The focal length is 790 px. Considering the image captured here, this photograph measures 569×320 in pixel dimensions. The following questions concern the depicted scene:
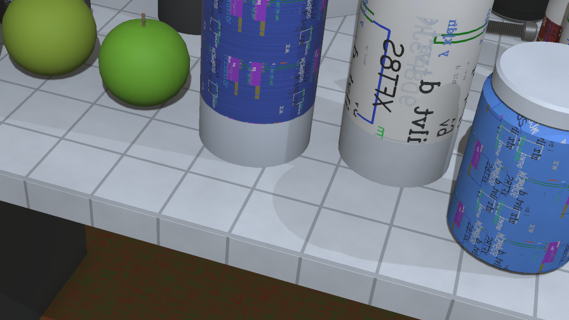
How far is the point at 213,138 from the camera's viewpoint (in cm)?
59.2

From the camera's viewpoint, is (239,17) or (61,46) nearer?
(239,17)

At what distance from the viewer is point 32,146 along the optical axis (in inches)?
23.19

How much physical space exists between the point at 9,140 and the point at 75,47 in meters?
0.094

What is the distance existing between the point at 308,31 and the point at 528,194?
17.9 cm

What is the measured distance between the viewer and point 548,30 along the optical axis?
0.687 meters

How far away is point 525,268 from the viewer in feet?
1.699

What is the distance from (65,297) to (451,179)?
103.9cm

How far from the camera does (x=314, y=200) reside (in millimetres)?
569

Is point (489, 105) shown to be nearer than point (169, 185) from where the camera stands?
Yes

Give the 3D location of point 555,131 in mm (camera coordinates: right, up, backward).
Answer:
(157, 17, -457)

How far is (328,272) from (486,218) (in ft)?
0.356

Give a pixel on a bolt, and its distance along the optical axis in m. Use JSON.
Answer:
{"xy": [514, 29], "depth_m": 0.783}

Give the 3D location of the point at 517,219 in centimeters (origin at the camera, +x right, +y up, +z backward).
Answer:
(14.6, -3.7, -49.6)

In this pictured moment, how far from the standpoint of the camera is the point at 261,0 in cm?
50.9

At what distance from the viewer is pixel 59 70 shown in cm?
64.3

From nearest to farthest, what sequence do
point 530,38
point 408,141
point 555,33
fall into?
point 408,141
point 555,33
point 530,38

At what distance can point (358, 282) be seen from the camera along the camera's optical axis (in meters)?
0.523
